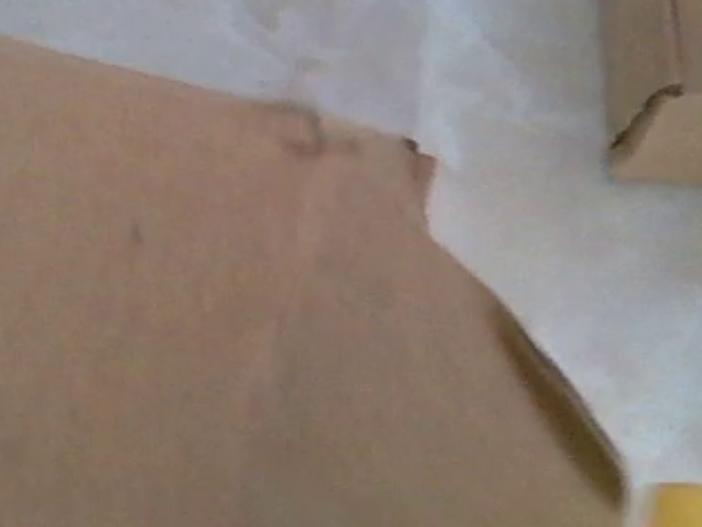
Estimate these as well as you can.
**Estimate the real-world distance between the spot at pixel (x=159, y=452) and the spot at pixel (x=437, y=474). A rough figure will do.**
roughly 6 cm

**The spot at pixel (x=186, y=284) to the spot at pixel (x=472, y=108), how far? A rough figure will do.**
roughly 10 cm

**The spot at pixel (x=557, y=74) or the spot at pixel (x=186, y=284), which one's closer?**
the spot at pixel (x=186, y=284)

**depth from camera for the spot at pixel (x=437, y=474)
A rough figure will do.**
roughly 20 cm

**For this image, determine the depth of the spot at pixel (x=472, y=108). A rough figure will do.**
roughly 26 cm

